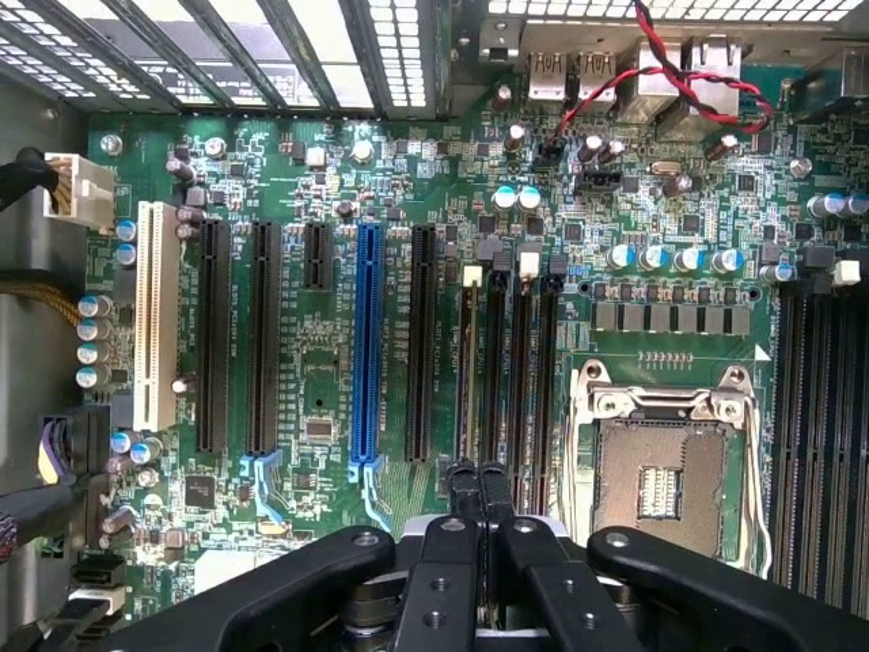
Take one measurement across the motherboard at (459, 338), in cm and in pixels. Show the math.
Actual size: about 27.0 cm
Opposite edges: (91, 363), (778, 317)
Size in the image = sqrt((778 - 91)^2 + (363 - 317)^2) = 689 px
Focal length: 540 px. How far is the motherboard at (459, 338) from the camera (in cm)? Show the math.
Distance from the camera = focal length * actual size / size in the image = 540 * 27.0 / 689 = 21.2 cm
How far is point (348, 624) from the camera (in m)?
0.10
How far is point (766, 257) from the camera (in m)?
0.20
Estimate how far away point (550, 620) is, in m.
0.08
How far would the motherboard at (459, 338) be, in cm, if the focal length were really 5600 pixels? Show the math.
Distance from the camera = focal length * actual size / size in the image = 5600 * 27.0 / 689 = 219.4 cm
